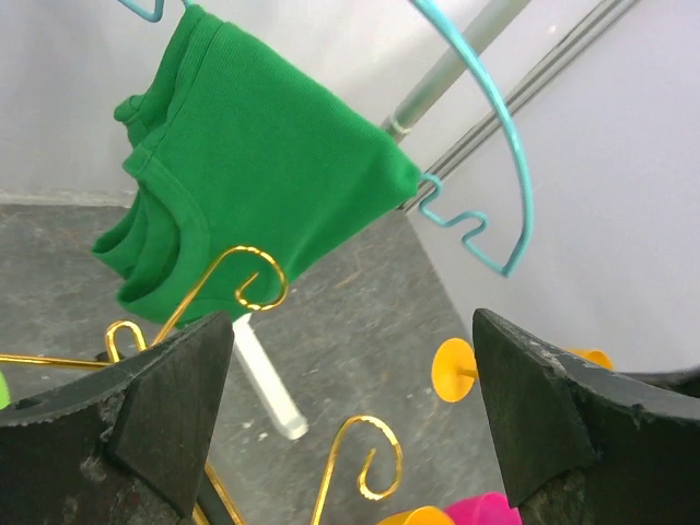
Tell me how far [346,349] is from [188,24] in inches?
20.48

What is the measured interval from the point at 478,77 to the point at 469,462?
2.119 feet

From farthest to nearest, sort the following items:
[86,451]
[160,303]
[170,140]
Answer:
[160,303] → [170,140] → [86,451]

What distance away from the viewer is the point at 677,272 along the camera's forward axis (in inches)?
25.99

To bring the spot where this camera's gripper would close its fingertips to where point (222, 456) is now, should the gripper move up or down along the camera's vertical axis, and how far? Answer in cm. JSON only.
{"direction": "down", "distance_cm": 20.7}

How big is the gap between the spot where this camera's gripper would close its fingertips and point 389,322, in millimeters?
627

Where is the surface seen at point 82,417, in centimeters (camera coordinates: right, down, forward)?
(-4.4, 2.5, 6.8)

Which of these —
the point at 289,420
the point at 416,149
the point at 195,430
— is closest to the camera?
the point at 195,430

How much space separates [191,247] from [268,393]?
27.2cm

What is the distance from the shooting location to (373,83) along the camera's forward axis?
59.6 cm

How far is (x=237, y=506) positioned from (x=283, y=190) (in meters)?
0.38

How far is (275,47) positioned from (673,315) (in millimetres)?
704

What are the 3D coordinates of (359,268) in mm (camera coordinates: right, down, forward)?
(5, 12, 791)

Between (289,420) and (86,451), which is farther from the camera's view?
(289,420)

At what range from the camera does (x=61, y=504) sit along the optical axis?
0.07 metres

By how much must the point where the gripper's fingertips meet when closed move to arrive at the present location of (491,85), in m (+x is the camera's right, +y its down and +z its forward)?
(0.082, -0.123, 0.101)

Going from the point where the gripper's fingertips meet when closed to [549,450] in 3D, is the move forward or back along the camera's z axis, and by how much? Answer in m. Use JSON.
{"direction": "back", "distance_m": 0.060}

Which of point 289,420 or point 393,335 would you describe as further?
point 393,335

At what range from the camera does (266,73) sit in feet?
0.83

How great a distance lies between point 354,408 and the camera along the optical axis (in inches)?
24.77

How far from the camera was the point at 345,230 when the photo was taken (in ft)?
1.03

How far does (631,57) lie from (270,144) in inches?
26.68

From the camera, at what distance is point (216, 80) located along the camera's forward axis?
10.07 inches

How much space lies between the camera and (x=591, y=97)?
2.364ft

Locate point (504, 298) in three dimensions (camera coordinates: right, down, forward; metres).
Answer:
(0.303, 0.074, 0.872)

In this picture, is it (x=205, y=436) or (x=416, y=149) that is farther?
(x=416, y=149)

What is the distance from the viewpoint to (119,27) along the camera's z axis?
38.4cm
